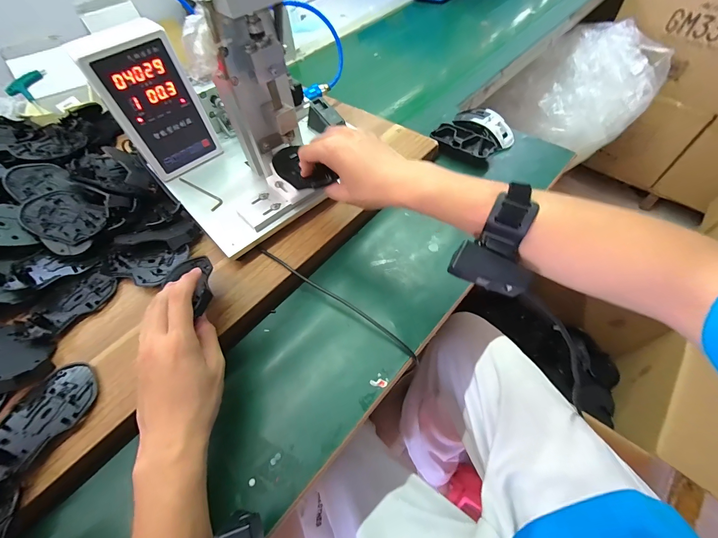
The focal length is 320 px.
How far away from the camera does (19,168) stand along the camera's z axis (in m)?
0.491

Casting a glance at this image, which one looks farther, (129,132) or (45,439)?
(129,132)

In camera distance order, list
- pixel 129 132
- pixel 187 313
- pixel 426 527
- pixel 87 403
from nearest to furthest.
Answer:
pixel 187 313
pixel 87 403
pixel 426 527
pixel 129 132

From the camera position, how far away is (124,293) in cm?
41.7

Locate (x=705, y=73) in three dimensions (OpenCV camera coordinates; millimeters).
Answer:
(1162, -658, 1069)

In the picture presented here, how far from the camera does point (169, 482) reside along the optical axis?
25.1cm

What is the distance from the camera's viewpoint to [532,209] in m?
0.279

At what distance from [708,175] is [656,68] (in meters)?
0.574

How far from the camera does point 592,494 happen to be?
384mm

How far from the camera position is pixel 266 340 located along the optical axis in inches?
15.72

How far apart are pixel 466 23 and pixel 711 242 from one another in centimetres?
119.4

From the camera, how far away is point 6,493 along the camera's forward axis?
282 millimetres

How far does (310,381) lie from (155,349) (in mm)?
163

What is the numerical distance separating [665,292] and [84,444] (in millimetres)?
539

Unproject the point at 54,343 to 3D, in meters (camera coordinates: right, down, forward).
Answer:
(-0.367, 0.089, 0.384)

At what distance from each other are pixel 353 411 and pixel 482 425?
0.249 metres

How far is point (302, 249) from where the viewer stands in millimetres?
441

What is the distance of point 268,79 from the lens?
36.0 cm

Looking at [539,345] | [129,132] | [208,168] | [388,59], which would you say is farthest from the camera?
[388,59]

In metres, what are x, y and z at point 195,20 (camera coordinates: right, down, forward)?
(-0.155, -0.235, 0.301)

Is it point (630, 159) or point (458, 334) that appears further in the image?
point (630, 159)

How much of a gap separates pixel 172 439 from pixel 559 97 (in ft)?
4.071

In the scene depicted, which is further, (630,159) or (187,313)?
(630,159)
